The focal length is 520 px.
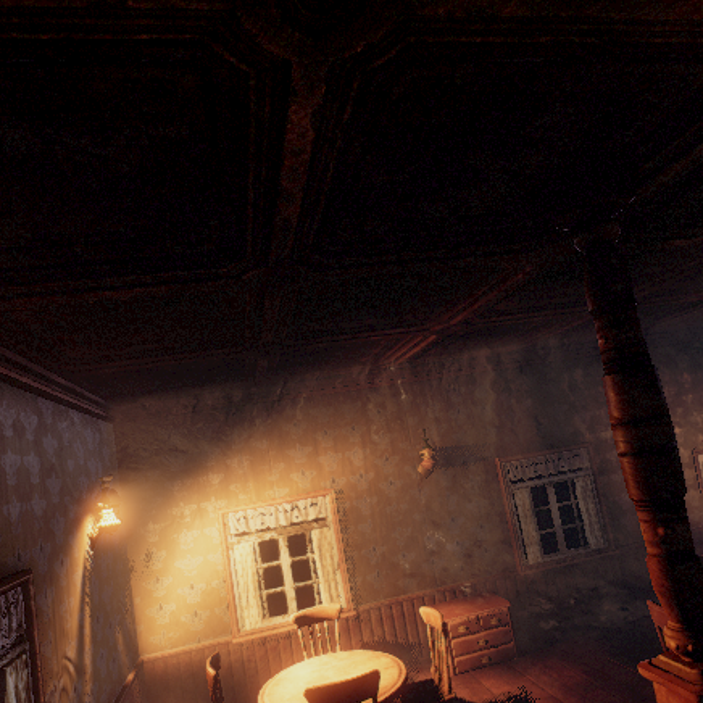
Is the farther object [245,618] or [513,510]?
[513,510]

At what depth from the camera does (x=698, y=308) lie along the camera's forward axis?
6.71 meters

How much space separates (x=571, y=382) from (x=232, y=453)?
5210mm

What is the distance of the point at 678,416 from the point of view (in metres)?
8.26

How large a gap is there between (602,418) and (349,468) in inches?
160

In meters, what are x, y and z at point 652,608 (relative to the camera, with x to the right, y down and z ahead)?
(2.53, 2.17, 4.19)

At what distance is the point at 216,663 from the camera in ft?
15.3

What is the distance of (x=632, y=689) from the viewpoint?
16.7 ft

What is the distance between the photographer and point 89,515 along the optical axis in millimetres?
4968

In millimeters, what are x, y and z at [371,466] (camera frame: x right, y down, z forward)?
(279, 1623, 7078)

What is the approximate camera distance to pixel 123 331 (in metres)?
3.58

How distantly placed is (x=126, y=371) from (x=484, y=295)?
326 cm

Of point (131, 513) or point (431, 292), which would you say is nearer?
point (431, 292)

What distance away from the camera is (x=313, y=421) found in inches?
278

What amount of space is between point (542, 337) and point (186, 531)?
526cm

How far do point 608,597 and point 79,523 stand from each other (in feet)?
23.3

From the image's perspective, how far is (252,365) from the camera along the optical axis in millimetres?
5409

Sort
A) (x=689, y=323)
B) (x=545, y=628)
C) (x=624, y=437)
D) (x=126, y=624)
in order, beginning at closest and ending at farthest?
(x=624, y=437), (x=126, y=624), (x=545, y=628), (x=689, y=323)

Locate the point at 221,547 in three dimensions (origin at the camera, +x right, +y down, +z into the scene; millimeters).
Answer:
(-1657, 2509, 6361)

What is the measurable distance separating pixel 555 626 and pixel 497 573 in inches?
44.0

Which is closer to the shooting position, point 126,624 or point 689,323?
point 126,624

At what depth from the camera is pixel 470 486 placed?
287 inches

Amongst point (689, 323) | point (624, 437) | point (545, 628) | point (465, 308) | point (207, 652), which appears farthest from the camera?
point (689, 323)
